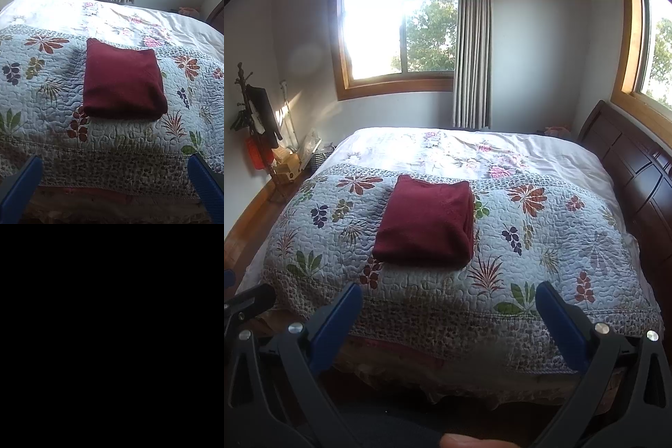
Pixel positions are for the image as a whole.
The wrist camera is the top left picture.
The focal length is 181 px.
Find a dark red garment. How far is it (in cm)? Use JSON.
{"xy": [124, 80], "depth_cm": 50.2}
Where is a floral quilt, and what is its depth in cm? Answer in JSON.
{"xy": [21, 91], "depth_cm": 49.8}
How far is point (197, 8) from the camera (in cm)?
200.3
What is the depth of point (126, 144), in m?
0.490
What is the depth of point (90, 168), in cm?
51.3
